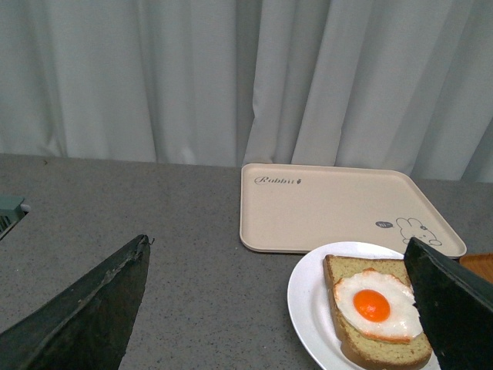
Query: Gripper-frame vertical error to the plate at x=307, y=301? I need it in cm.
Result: 24.6 cm down.
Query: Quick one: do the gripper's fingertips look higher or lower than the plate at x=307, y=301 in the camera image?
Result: Higher.
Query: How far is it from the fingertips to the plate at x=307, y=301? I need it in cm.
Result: Approx. 31.7 cm.
